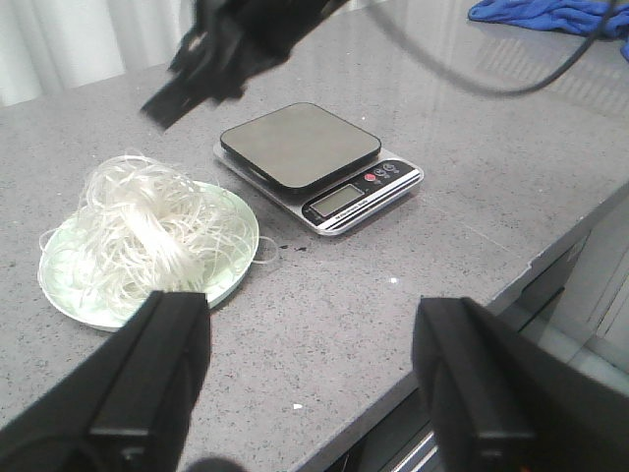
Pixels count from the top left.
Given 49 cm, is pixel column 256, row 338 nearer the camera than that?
yes
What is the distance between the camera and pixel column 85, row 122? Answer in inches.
25.1 in
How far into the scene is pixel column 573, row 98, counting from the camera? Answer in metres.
0.674 m
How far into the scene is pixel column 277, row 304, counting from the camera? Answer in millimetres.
393 mm
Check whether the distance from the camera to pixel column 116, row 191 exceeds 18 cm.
yes
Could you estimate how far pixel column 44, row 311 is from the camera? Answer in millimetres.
391 mm
